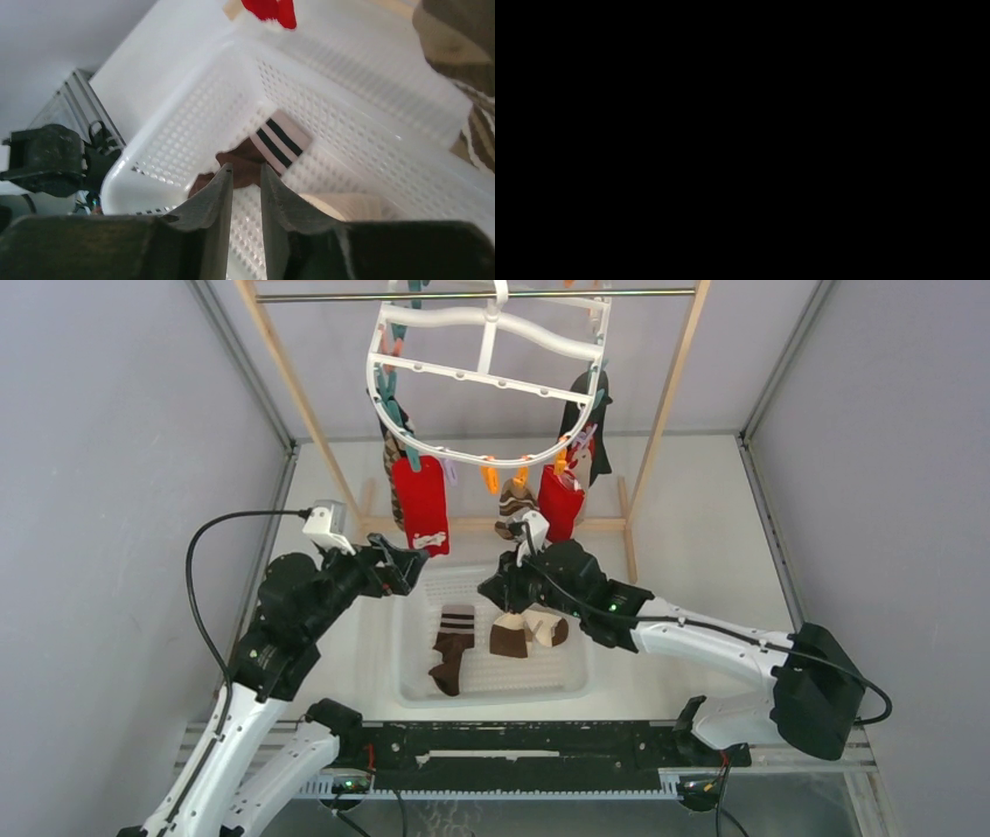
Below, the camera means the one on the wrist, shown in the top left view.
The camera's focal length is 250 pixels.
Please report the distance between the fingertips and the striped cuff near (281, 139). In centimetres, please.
18.7
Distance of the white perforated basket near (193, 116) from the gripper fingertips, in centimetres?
19.1
